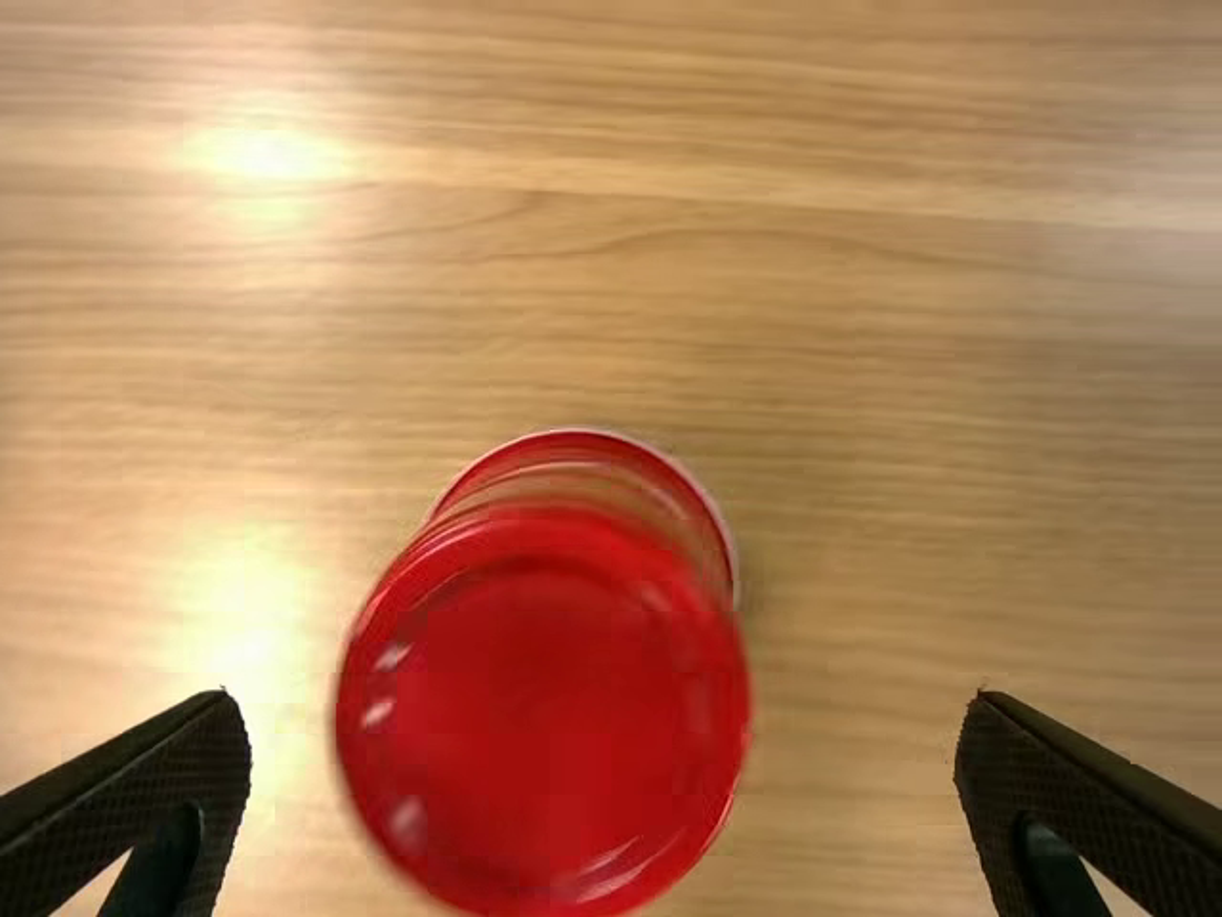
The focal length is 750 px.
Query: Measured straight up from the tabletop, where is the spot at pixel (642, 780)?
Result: about 11.3 cm
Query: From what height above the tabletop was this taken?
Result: about 21.8 cm
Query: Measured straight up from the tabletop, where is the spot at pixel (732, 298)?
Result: about 0.0 cm
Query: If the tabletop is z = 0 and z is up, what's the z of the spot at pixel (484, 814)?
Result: about 11.3 cm
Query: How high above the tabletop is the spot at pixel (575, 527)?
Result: about 11.3 cm
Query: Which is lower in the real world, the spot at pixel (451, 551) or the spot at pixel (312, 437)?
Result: the spot at pixel (312, 437)
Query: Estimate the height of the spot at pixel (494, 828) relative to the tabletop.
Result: about 11.3 cm
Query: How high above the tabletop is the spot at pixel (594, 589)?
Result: about 11.4 cm
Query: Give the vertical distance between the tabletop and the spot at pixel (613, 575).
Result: about 11.4 cm
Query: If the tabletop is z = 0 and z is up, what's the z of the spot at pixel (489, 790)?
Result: about 11.3 cm
